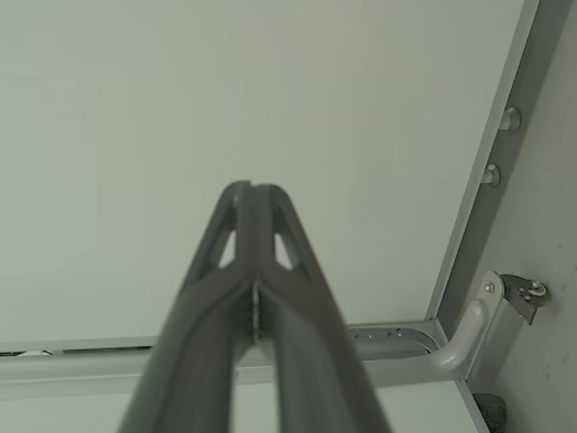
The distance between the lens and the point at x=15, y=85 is 60.8 cm.
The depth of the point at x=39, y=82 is 61.2 cm.
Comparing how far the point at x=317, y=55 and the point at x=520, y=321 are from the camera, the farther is the point at x=520, y=321.
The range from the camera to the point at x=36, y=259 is 77.1 cm.
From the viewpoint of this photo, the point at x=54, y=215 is 73.0 cm away.
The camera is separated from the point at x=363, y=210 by 83.0 cm.
